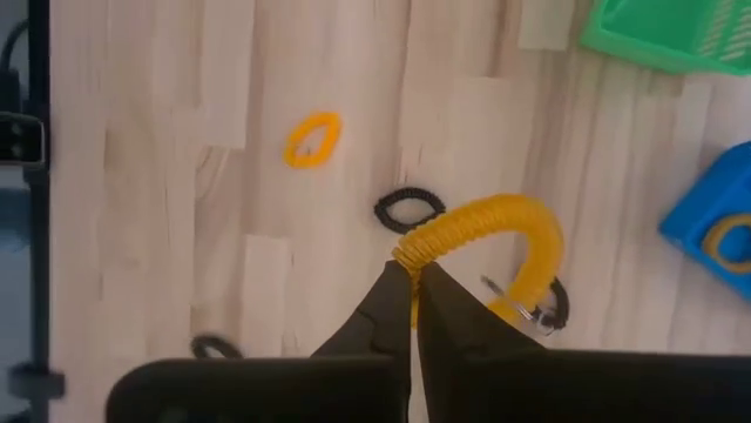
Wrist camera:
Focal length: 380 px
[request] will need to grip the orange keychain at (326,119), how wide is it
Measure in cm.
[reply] 3.8 cm
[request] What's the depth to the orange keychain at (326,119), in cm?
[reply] 34.0 cm
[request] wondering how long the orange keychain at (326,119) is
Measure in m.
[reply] 0.056 m
